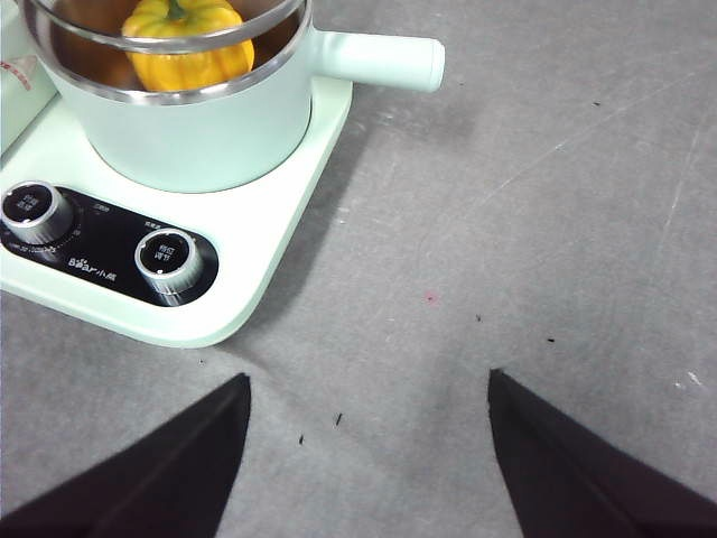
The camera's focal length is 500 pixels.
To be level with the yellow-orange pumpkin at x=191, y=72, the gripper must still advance 24 centimetres.
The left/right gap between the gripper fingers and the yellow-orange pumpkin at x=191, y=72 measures 11 centimetres left.
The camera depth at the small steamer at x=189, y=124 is 27 centimetres.
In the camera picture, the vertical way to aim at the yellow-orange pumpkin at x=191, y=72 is up.
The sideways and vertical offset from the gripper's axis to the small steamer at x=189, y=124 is 10 centimetres left and 4 centimetres up.
